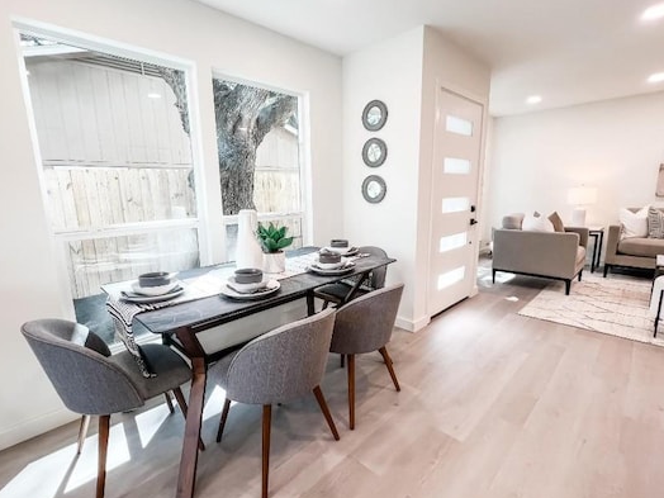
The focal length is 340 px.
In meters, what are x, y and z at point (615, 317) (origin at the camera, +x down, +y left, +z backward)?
(0.68, -2.78, -3.45)

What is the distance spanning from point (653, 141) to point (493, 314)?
3.94 meters

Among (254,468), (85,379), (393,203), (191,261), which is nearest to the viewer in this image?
(85,379)

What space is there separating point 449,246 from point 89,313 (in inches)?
124

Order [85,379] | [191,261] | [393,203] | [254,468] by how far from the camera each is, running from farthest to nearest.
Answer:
1. [393,203]
2. [191,261]
3. [254,468]
4. [85,379]

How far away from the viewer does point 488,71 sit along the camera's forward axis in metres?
3.68

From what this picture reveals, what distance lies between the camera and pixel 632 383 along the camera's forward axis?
2.36 meters

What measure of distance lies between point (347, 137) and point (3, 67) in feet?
8.37

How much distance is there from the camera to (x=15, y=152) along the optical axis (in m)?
1.70

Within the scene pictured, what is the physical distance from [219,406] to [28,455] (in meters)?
0.97

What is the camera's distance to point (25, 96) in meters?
1.75

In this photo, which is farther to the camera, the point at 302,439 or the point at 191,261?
the point at 191,261

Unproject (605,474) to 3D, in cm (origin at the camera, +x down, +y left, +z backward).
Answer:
(105, -127, -162)

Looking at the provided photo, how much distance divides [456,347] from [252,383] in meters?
1.97

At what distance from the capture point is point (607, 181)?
539 centimetres

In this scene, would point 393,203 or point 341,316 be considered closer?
point 341,316

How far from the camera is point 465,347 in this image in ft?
9.35

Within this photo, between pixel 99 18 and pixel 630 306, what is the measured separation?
207 inches

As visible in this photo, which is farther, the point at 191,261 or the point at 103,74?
the point at 191,261

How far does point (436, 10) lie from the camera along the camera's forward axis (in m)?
2.50

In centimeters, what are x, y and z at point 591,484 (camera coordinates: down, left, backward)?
(106, -116, -157)

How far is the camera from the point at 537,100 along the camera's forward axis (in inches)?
202

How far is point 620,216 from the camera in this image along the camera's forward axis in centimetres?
515
